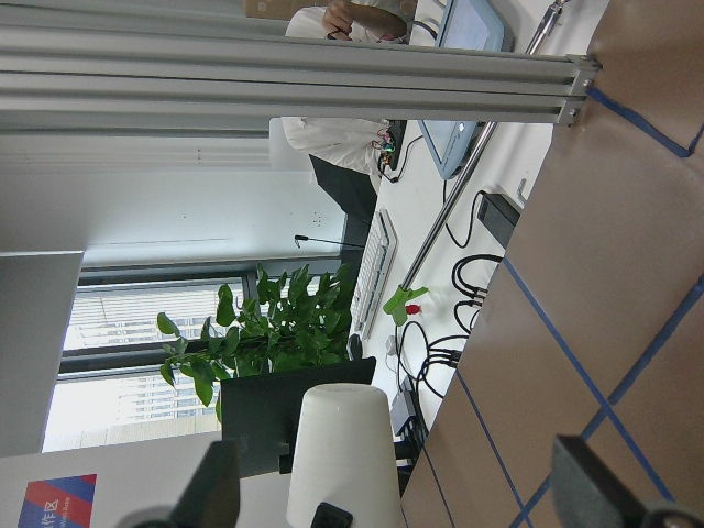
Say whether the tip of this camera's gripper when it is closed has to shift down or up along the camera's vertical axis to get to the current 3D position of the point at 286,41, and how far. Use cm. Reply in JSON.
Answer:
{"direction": "up", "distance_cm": 24.3}

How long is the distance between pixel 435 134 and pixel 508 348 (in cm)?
47.1

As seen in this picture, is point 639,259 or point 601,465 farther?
point 639,259

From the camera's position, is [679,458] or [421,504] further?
[421,504]

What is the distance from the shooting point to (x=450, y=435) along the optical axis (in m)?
0.882

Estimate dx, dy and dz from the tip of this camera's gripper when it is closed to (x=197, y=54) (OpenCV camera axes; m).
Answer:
(-0.137, -0.225, 0.248)

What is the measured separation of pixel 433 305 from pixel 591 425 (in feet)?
1.868

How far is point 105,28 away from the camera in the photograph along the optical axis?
0.389 metres

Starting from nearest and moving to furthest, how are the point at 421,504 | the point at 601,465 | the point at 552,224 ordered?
the point at 601,465, the point at 552,224, the point at 421,504

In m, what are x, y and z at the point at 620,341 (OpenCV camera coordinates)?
(0.260, 0.076, 0.499)

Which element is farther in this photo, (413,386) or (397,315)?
(413,386)

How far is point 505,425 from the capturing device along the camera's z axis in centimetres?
71.2

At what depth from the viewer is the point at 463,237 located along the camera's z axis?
952mm

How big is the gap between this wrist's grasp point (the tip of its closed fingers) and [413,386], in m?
1.112

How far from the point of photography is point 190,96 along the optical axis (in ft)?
1.401

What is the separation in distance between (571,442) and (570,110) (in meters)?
0.465

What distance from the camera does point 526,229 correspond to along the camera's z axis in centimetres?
63.7

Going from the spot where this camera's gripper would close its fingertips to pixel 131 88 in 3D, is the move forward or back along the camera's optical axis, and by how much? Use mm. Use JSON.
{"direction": "forward", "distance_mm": 249}

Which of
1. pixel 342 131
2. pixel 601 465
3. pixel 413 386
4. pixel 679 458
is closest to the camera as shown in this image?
pixel 601 465

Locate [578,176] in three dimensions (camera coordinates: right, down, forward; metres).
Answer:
(0.237, -0.093, 0.543)

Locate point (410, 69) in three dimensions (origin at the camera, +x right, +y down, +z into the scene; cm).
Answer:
(5.1, -17.4, 45.8)

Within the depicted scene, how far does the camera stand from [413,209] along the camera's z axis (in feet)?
3.875

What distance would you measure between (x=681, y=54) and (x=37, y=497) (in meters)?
2.805

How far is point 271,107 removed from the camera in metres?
0.446

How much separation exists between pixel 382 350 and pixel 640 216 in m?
1.045

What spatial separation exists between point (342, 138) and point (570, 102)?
1.157 meters

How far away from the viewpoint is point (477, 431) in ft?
2.579
